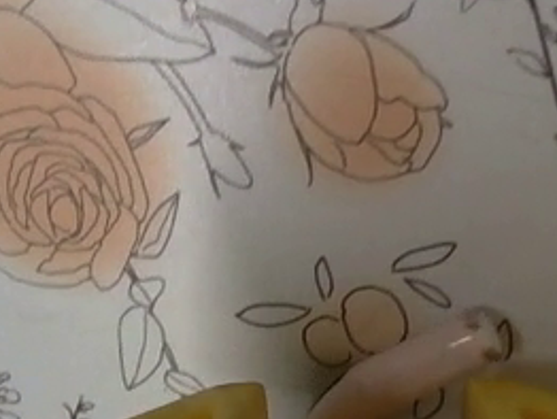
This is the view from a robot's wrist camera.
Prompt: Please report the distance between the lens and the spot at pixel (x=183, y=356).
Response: About 107 millimetres

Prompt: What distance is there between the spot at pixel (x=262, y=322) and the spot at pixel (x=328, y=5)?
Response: About 39 millimetres

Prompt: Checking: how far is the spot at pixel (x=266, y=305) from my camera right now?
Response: About 101 millimetres

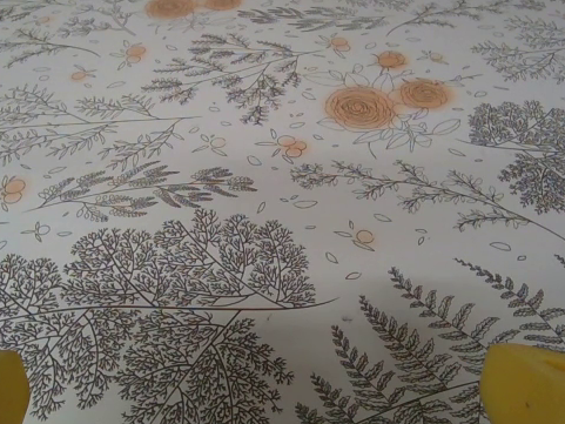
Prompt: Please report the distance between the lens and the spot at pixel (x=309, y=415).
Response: About 162 millimetres

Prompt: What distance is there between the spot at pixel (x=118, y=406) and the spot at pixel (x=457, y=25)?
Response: About 323 millimetres

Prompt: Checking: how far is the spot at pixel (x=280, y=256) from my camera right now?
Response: About 202 millimetres

